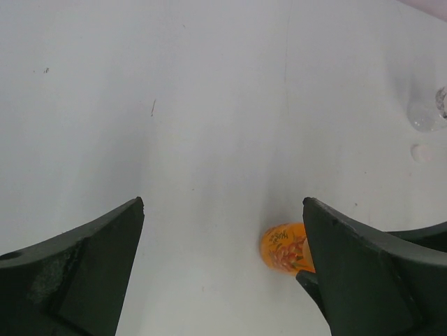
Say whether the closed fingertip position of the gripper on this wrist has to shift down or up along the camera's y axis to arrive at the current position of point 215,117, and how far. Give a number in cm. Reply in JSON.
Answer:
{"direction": "up", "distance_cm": 9.4}

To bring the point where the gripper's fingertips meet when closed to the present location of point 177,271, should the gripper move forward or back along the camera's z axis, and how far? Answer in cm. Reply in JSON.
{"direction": "forward", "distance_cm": 18.6}

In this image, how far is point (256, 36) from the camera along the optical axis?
0.45 m

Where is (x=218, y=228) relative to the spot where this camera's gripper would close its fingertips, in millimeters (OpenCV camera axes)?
(-8, 58, 212)

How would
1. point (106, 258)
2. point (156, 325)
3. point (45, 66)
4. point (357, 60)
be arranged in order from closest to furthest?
1. point (106, 258)
2. point (156, 325)
3. point (45, 66)
4. point (357, 60)

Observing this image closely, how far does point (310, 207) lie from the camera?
13.4 centimetres

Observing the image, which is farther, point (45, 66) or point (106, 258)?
point (45, 66)

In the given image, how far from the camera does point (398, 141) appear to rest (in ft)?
1.58

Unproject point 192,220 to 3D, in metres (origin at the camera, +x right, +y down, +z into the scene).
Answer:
(-0.043, 0.065, 0.354)

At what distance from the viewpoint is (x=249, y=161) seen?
0.40 meters

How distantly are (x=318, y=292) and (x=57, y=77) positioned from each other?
392mm

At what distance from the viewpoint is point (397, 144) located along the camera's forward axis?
0.48m

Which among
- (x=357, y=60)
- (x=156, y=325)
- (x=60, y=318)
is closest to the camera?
(x=60, y=318)

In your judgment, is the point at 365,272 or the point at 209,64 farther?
the point at 209,64

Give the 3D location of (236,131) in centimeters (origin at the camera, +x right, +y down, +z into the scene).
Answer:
(1.5, -5.7, 40.1)

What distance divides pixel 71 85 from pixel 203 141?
187mm

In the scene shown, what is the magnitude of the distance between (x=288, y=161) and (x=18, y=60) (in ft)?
1.26

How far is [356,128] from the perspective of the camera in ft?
1.52

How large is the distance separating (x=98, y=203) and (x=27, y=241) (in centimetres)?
8.2

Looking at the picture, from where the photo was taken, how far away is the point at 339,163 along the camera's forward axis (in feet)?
1.43

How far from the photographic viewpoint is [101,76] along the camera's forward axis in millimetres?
367

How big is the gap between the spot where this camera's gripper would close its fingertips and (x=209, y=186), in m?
0.22

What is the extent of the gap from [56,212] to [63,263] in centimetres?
28.4

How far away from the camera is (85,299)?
8.8cm

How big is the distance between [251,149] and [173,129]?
0.12 meters

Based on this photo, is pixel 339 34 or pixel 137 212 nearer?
pixel 137 212

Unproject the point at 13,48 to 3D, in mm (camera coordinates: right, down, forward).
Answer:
(-270, -155, 344)
